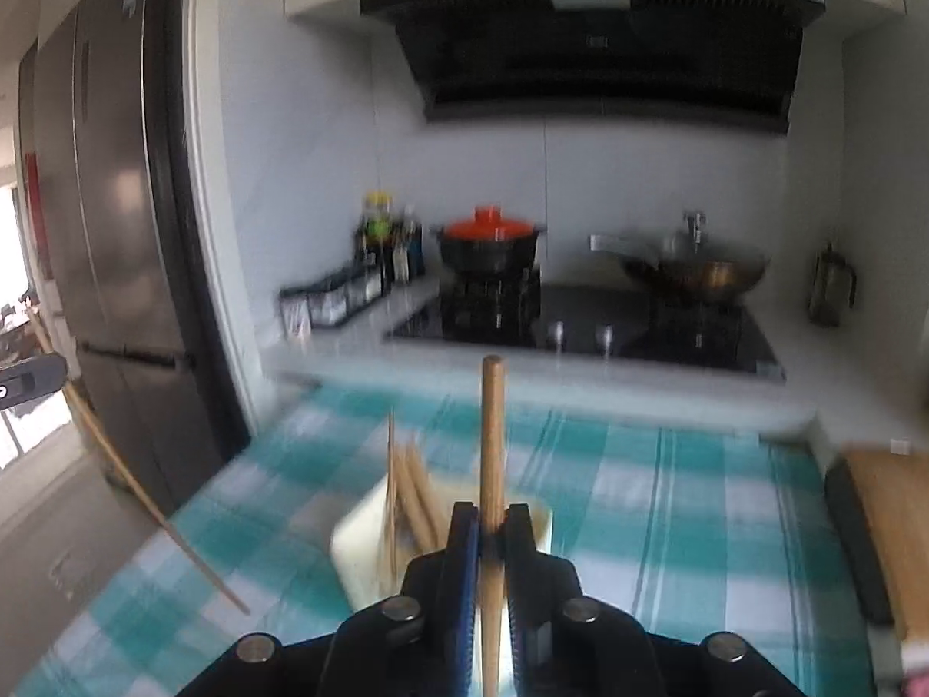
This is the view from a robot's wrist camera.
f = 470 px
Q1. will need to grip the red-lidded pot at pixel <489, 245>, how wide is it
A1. 8.0 in

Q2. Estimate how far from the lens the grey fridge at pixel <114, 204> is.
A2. 30.8 in

